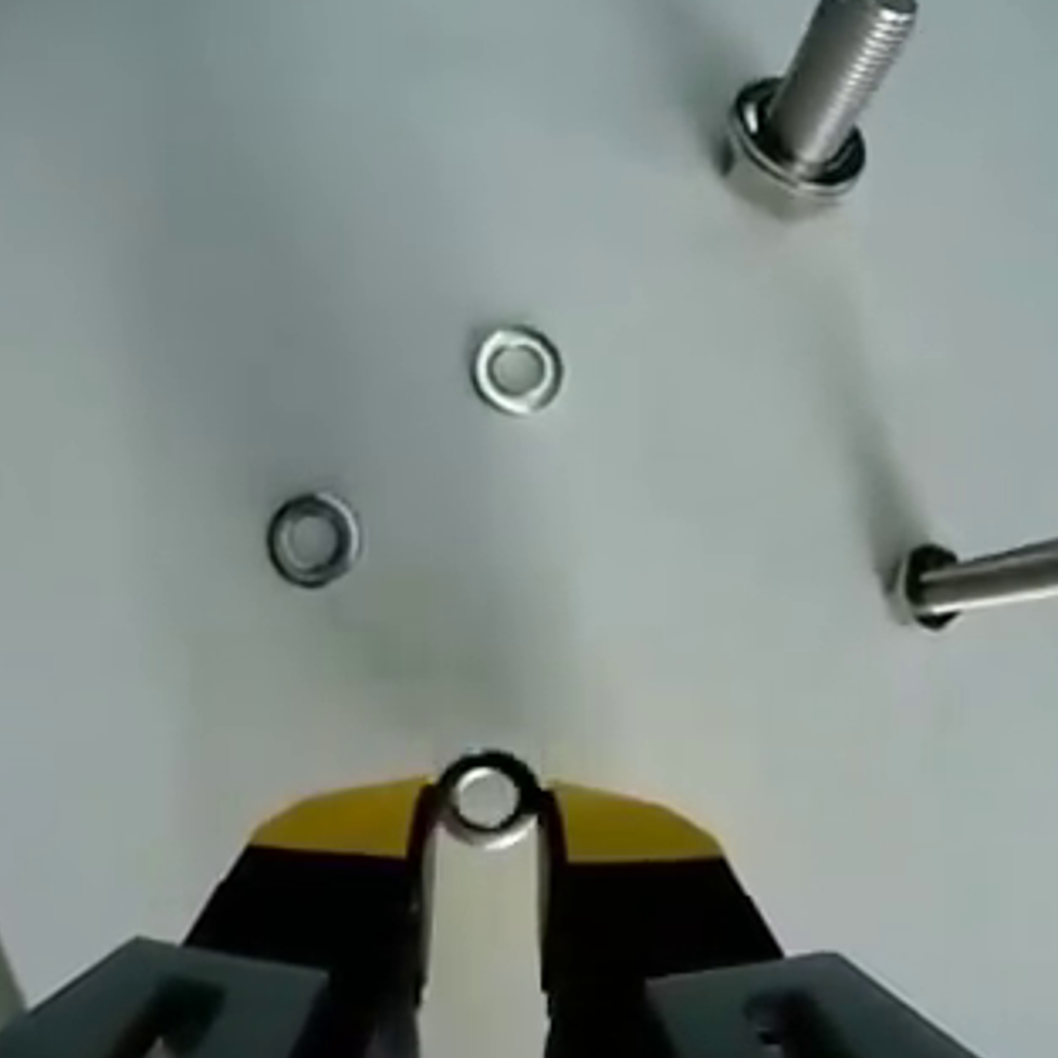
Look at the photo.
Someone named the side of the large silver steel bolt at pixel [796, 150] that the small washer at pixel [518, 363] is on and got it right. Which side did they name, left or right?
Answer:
Left.
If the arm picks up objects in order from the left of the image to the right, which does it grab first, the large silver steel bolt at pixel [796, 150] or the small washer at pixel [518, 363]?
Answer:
The small washer.
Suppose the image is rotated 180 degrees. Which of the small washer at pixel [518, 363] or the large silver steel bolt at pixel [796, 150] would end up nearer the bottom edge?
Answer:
The large silver steel bolt.
